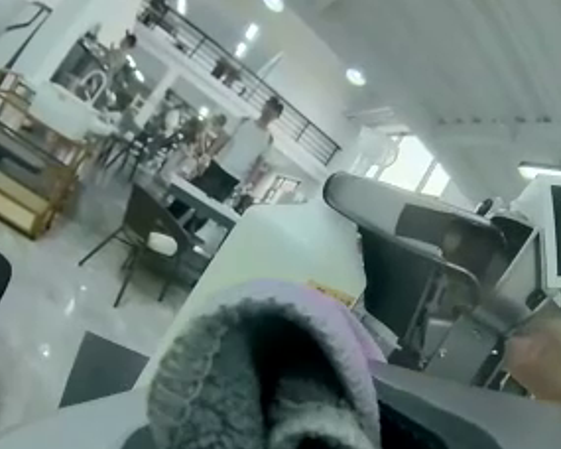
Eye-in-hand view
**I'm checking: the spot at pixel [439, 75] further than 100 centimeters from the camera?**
yes

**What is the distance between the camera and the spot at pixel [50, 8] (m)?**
about 2.026 meters

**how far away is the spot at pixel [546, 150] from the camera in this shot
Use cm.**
about 223.6 centimeters

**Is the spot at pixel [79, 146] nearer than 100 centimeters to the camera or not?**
no

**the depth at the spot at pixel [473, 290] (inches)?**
about 5.8 inches

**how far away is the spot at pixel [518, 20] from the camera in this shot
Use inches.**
about 55.1 inches

